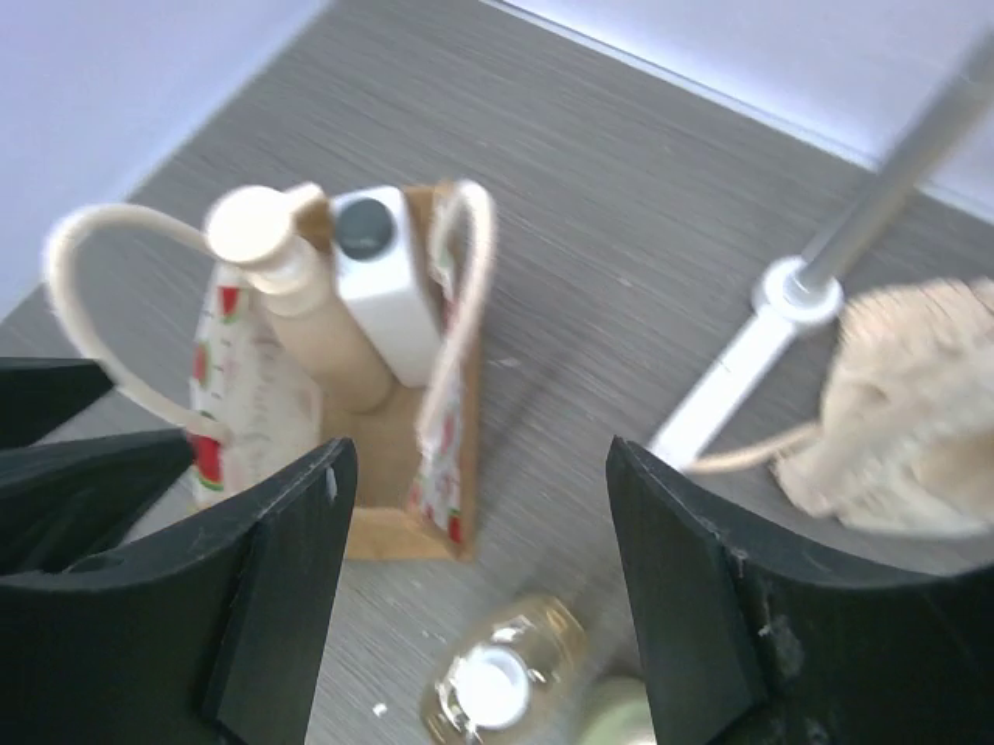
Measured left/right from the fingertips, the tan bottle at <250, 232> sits 12cm left.
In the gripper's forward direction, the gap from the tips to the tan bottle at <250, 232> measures 19cm.
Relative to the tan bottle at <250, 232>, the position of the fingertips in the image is lower.
